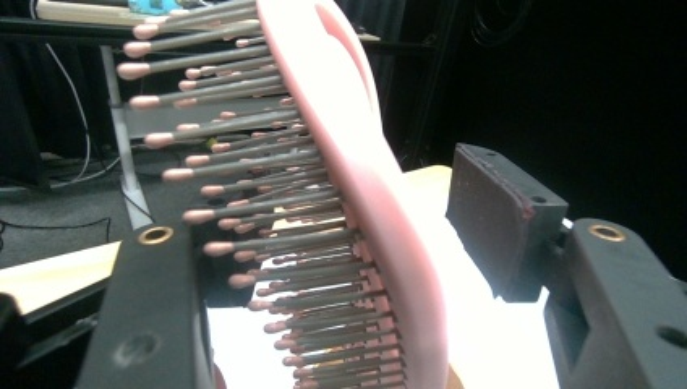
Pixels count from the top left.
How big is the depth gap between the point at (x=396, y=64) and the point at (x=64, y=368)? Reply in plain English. Close to 1237 millimetres.
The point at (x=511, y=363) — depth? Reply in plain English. Somewhere near 271 millimetres.
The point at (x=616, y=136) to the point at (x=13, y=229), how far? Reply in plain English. Roughly 1943 millimetres in a straight line.
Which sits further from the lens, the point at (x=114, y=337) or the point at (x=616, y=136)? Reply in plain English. The point at (x=616, y=136) lies farther out.
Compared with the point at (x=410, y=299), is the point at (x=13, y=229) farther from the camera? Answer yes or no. Yes
